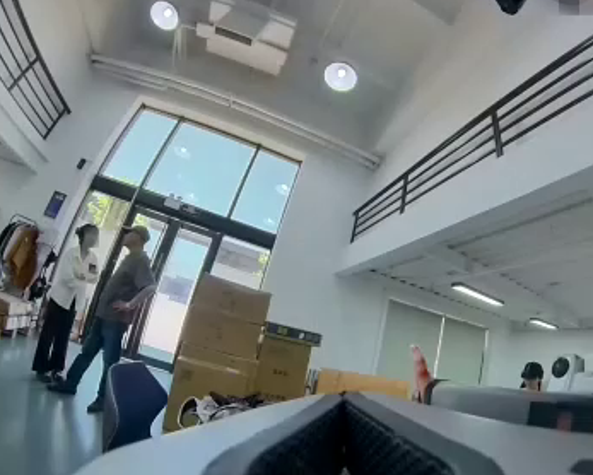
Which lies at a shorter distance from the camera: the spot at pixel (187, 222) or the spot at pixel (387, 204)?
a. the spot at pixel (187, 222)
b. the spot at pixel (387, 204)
b
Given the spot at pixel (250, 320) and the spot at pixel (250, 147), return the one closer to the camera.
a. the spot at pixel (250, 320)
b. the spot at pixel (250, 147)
a
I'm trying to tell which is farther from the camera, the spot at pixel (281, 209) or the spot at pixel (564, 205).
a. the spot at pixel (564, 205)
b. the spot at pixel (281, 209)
b
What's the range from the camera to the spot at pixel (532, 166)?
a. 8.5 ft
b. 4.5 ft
b
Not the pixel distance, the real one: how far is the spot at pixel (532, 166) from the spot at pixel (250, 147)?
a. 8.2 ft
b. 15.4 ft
b
